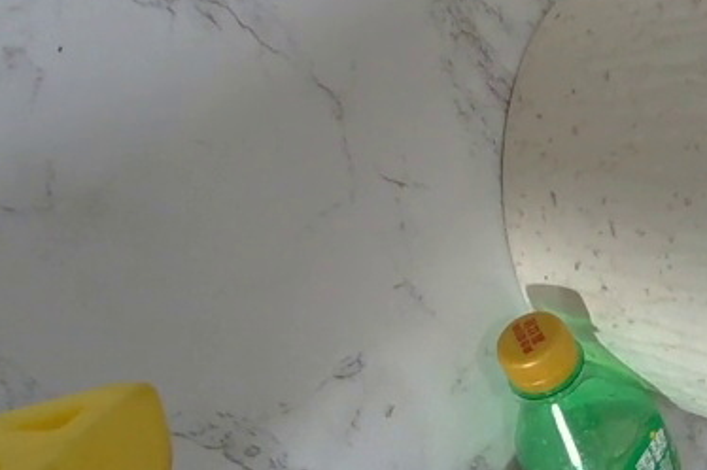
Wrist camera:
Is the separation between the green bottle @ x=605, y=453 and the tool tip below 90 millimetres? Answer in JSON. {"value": false}
